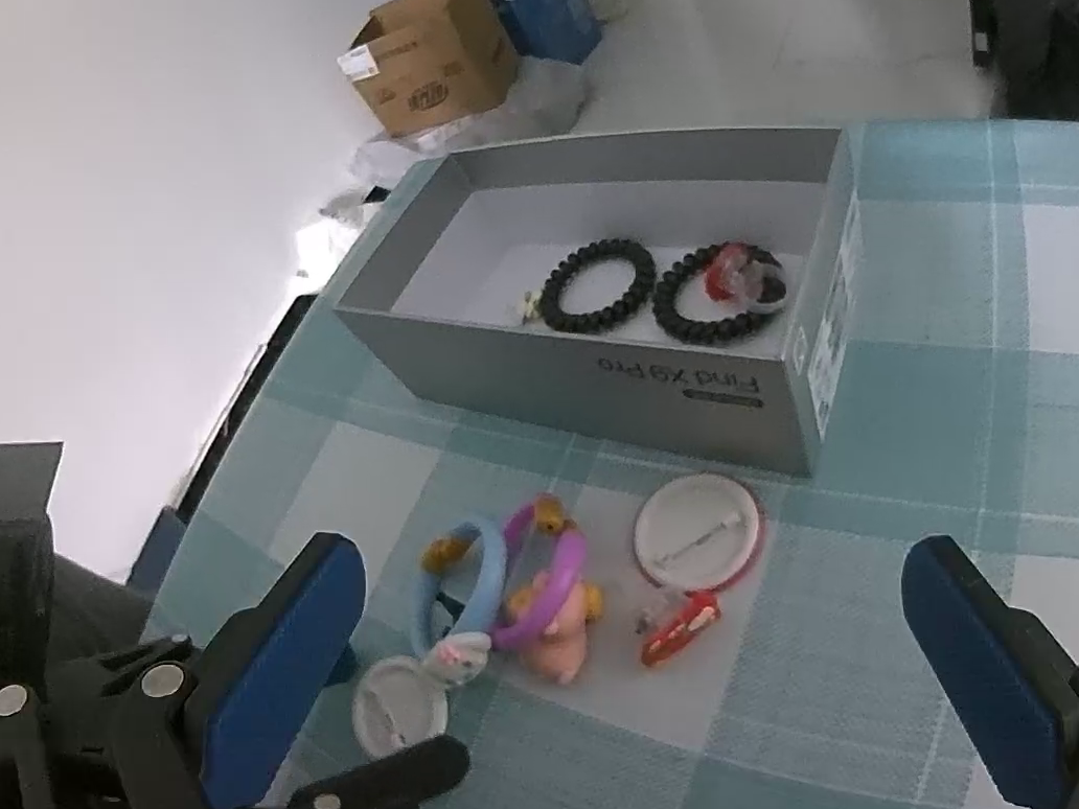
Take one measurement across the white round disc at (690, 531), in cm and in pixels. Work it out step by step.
Real size ~ 4.1 cm
Edge pixels: (633, 534), (762, 529)
Size in pixels = sqrt((762 - 633)**2 + (534 - 529)**2) = 129 px
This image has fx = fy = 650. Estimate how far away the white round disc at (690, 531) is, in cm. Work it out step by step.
Distance = focal length * real size / size in pixels = 650 * 4.1 / 129 = 20.7 cm
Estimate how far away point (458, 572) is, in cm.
21.9
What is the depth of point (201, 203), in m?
0.891
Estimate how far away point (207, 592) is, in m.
0.253
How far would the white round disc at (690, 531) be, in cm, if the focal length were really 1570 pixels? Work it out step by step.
Distance = focal length * real size / size in pixels = 1570 * 4.1 / 129 = 49.9 cm
